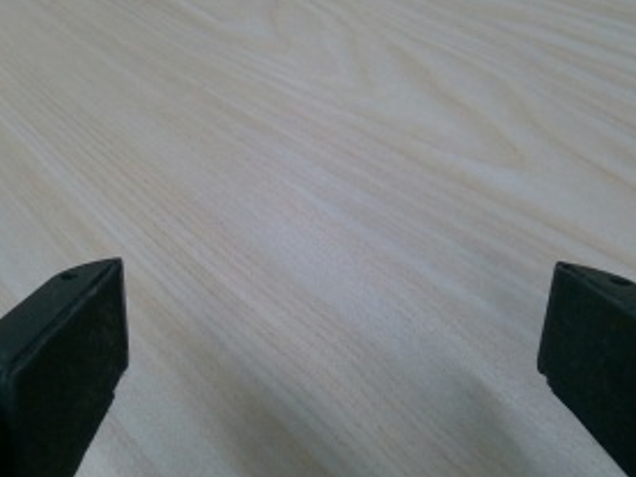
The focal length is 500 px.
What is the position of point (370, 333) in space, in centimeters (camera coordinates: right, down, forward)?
(1.3, 2.5, 12.9)

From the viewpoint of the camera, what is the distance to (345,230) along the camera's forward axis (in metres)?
0.145

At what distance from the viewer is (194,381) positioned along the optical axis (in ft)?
0.408

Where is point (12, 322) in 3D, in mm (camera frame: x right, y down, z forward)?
(-43, 12, 66)

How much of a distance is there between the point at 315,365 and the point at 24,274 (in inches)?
3.59

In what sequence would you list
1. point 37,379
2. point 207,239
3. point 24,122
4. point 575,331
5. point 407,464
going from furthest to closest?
1. point 24,122
2. point 207,239
3. point 407,464
4. point 575,331
5. point 37,379

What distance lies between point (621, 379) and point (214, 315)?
9.2cm

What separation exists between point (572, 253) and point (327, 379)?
0.074m

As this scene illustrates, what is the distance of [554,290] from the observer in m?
0.093

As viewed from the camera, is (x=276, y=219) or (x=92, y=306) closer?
(x=92, y=306)

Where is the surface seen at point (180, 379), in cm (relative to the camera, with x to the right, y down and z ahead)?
(-3.5, 3.6, 12.5)

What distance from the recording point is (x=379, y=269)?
0.454 ft

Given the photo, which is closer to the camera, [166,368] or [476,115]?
[166,368]

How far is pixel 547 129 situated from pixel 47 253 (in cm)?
15.9

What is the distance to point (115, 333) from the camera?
86mm

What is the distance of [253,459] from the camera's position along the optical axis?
0.376 ft

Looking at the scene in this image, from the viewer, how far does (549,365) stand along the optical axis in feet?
0.309

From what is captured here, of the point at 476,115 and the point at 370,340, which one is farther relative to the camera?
the point at 476,115

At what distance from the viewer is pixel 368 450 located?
0.115 metres

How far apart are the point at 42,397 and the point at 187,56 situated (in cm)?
15.5

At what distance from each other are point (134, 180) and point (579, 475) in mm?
144

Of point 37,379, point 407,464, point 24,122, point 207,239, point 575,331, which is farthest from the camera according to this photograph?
point 24,122

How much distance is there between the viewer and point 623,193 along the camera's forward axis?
14.7 centimetres
